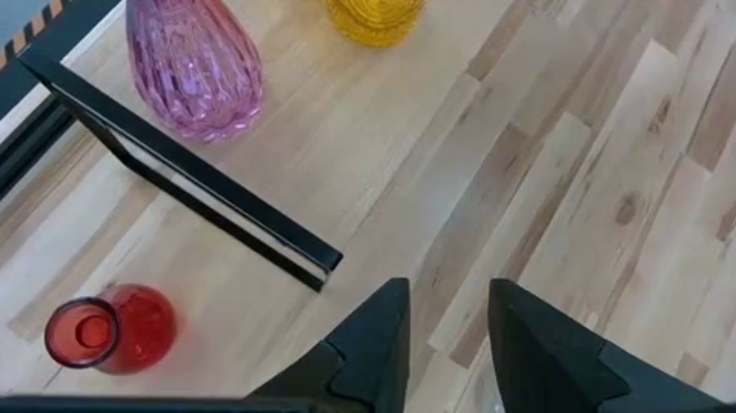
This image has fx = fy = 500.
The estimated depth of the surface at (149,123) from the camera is 11 inches.
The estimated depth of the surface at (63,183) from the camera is 17 inches.
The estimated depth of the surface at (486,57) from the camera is 20 inches.
